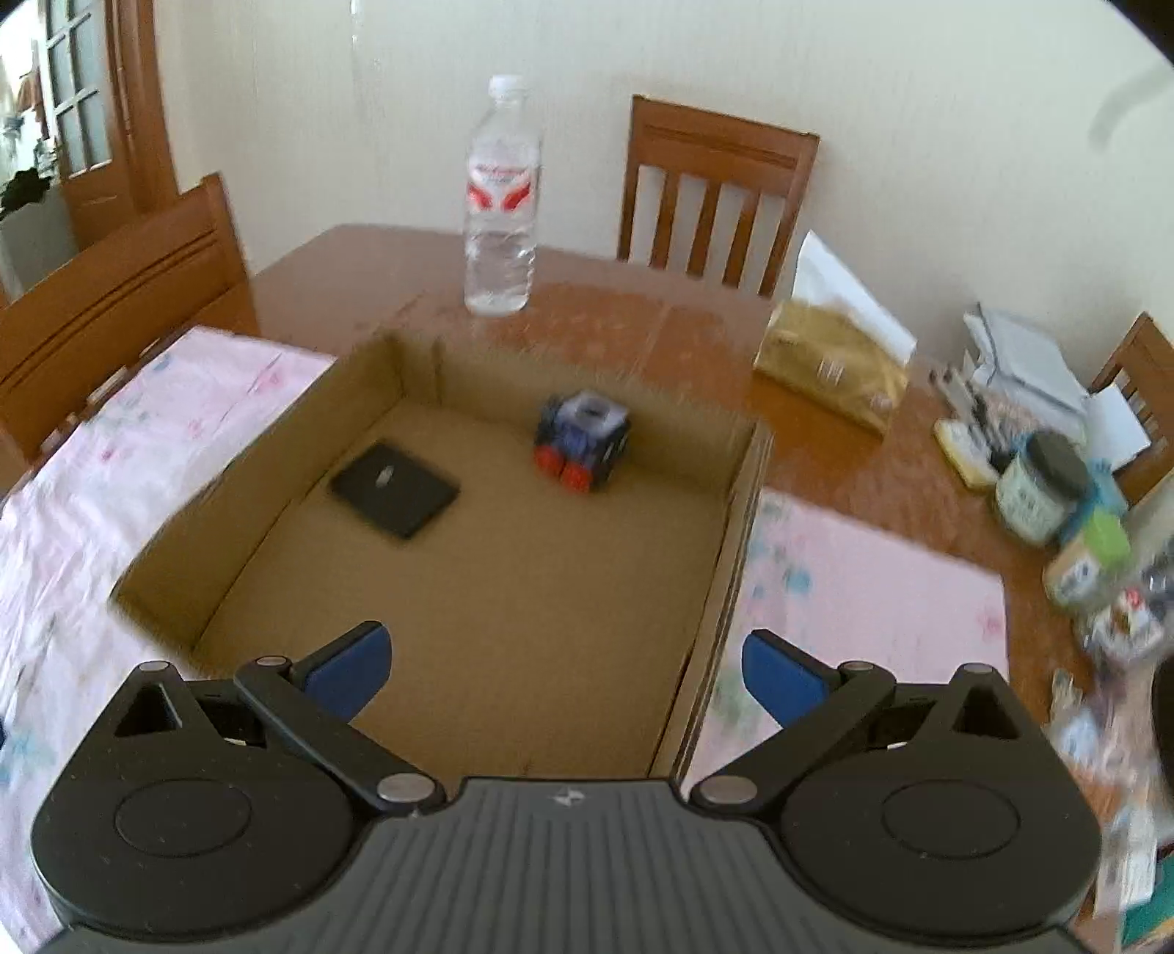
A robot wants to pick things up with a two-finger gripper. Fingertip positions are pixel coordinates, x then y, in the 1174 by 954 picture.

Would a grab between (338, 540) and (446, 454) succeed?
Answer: Yes

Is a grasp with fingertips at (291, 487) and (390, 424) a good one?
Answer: No

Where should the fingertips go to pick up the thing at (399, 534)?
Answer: [[348, 531], [432, 458]]

